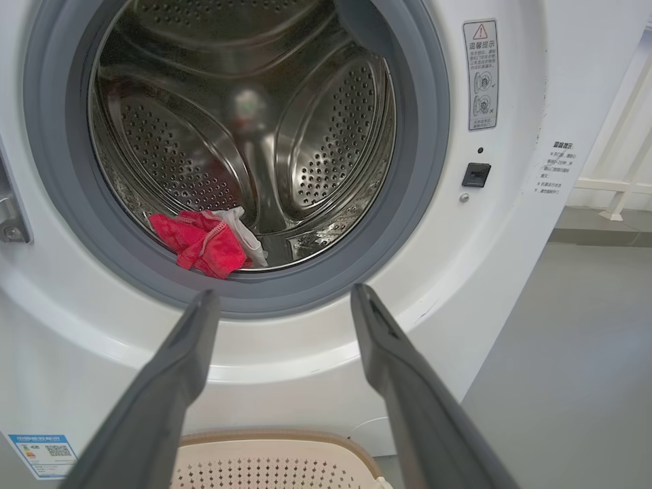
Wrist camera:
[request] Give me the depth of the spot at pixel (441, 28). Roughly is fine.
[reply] About 230 mm
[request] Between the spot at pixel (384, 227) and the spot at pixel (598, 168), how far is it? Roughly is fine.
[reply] About 1385 mm
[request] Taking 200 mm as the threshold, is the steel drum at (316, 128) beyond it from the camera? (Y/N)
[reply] Y
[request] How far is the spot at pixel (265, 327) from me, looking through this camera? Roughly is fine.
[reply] About 336 mm
